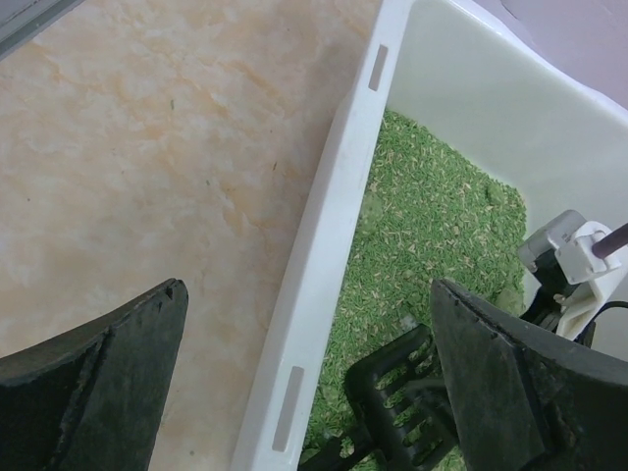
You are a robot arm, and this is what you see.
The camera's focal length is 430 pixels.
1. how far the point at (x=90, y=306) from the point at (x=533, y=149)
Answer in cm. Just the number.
42.9
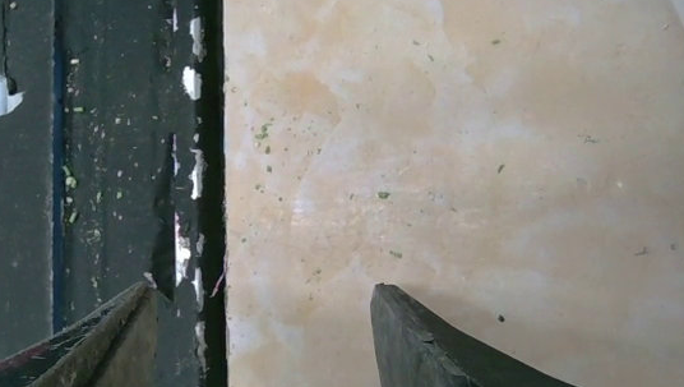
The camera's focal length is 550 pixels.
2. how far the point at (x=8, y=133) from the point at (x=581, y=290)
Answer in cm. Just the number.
20.5
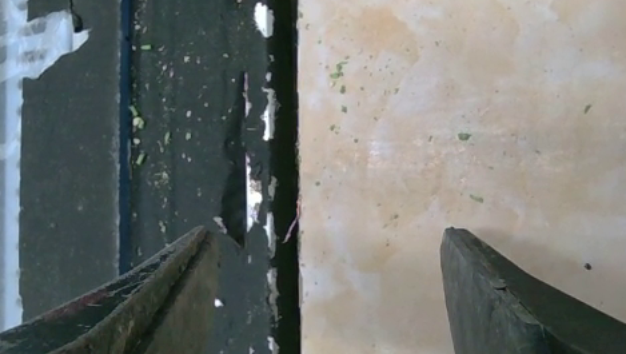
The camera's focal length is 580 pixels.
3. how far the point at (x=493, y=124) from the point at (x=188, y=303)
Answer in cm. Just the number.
9.1
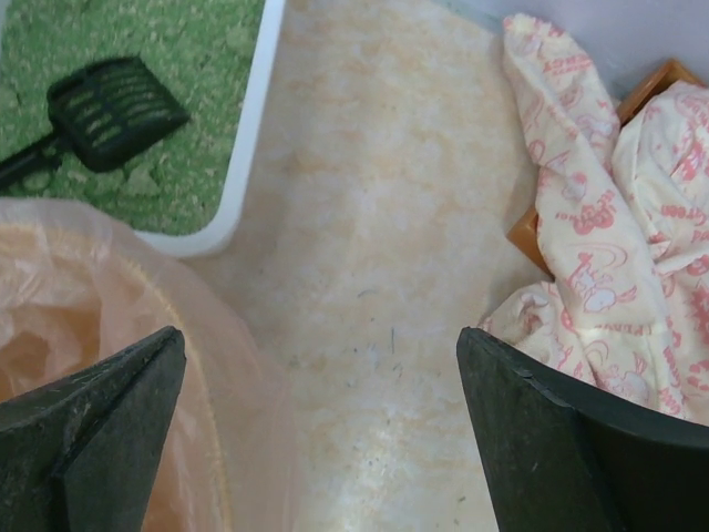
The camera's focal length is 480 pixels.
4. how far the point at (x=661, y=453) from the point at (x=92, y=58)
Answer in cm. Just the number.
57.0
